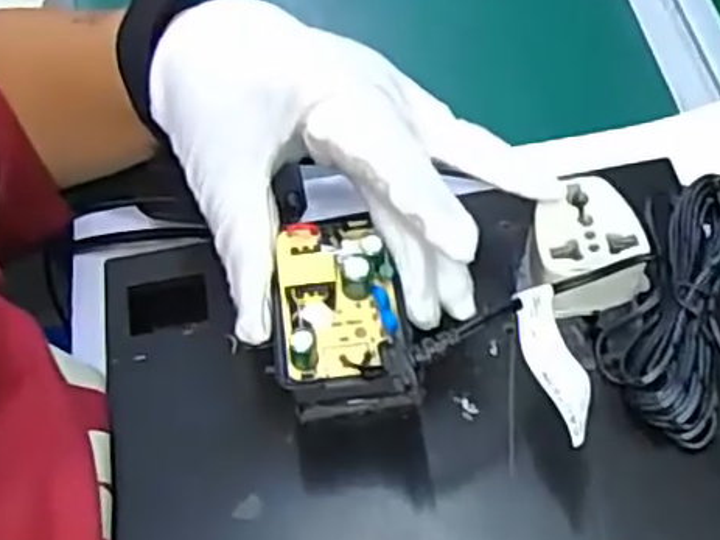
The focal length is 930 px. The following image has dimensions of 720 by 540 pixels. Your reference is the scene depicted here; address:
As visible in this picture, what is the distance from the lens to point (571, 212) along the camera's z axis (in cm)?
32.4

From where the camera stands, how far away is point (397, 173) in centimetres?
27.5

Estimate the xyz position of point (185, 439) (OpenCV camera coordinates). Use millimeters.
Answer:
(-62, 60, 330)

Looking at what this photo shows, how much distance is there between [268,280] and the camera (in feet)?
0.954

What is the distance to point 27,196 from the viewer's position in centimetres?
39.3

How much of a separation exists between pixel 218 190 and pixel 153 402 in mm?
87

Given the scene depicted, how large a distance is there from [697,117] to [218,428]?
27.1 centimetres

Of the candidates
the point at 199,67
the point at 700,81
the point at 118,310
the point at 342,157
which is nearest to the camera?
the point at 342,157

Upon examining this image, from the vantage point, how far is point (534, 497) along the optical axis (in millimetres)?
313

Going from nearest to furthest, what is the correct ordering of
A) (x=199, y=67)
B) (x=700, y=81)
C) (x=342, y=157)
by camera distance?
1. (x=342, y=157)
2. (x=199, y=67)
3. (x=700, y=81)

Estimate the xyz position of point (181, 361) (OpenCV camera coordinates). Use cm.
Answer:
(-6.6, 3.4, 34.5)

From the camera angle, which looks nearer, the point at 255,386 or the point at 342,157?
the point at 342,157

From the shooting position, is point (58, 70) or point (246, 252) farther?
point (58, 70)

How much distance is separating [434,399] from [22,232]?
7.96 inches

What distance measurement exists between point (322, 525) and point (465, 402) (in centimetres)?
6.4

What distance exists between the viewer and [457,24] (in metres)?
0.524

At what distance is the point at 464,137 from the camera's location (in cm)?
32.8

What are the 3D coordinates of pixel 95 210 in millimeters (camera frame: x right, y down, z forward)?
(-127, -28, 441)

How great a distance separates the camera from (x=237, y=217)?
0.298m

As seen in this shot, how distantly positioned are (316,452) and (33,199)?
0.172 m

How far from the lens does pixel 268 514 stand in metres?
0.315

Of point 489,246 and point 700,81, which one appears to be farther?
point 700,81
